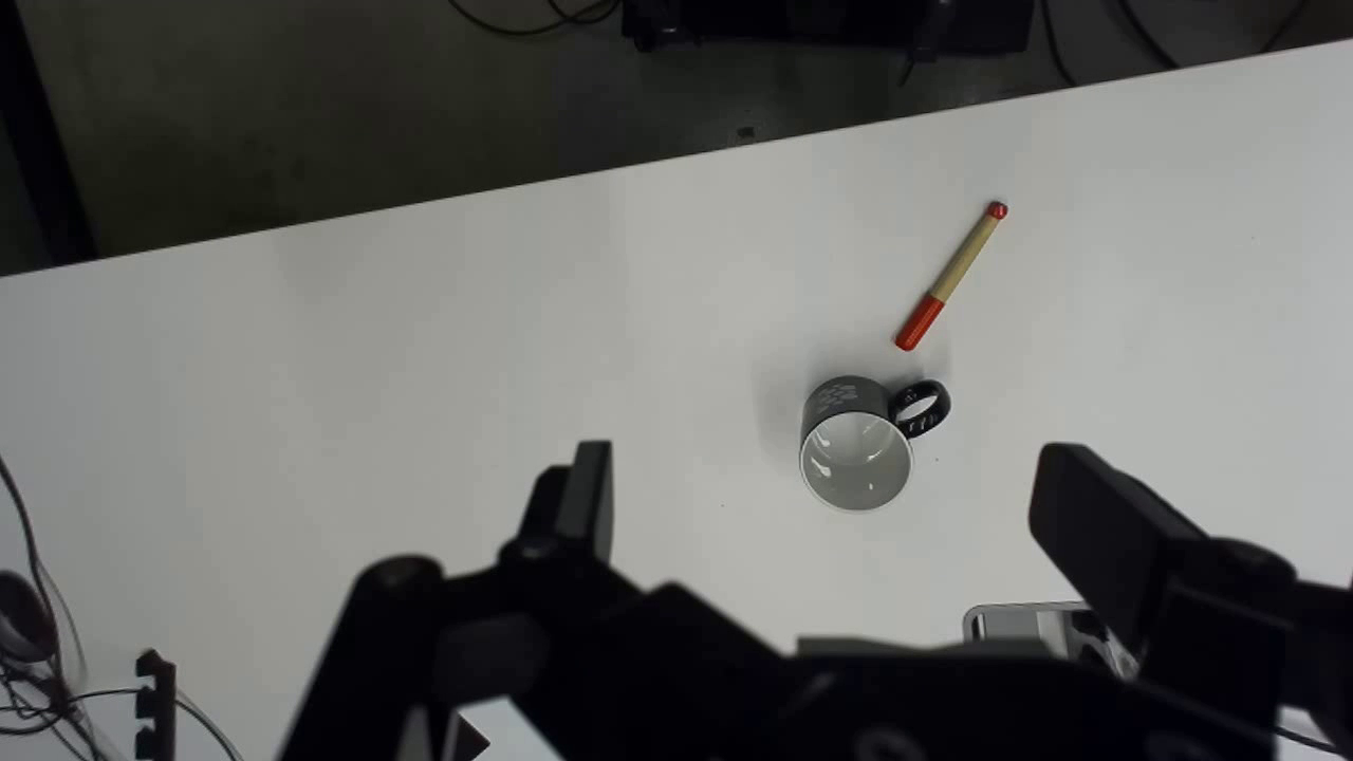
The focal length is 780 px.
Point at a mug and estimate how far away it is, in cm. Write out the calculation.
Location: (857, 461)
Opposite edges: (870, 510), (877, 383)
Apparent span = sqrt((877 - 870)^2 + (510 - 383)^2) = 127 px
True span: about 10.9 cm
Distance = focal length * true span / apparent span = 780 * 10.9 / 127 = 66.9 cm
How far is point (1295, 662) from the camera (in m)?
0.113
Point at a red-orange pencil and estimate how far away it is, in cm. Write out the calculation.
Location: (927, 310)
Opposite edges: (901, 348), (1001, 203)
Apparent span = sqrt((1001 - 901)^2 + (348 - 203)^2) = 176 px
True span: about 13.8 cm
Distance = focal length * true span / apparent span = 780 * 13.8 / 176 = 61.2 cm
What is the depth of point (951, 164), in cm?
62.0
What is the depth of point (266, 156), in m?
1.626
